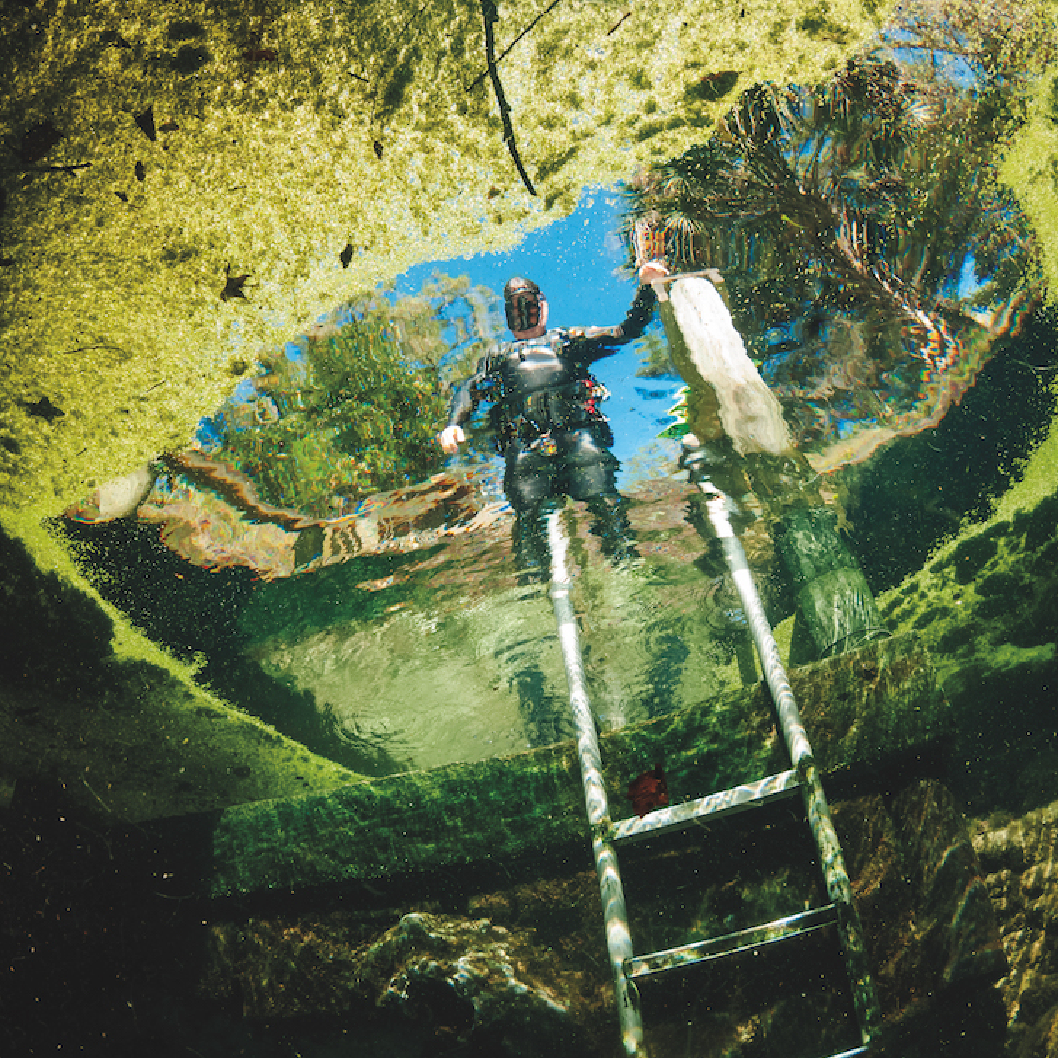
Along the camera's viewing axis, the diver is 4.33 meters out.
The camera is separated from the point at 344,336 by 4.15 meters.
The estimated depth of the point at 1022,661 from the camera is 4.96 meters.
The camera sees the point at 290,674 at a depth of 5.71 meters.
